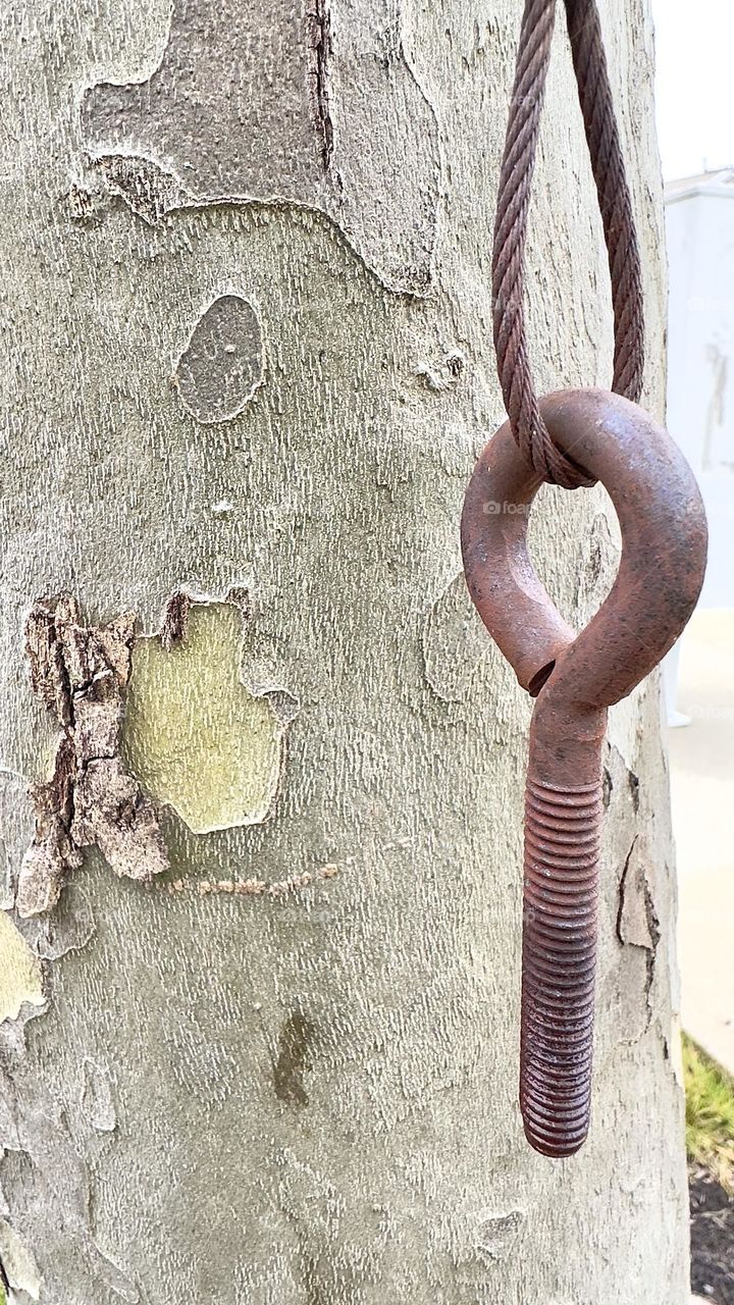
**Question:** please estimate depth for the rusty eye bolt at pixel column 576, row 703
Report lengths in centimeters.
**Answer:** 22.6

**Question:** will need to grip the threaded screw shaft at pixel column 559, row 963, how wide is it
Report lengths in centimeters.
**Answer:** 1.4

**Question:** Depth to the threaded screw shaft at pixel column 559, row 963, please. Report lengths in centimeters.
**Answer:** 23.9

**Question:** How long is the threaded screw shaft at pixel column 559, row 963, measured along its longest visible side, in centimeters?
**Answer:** 7.3

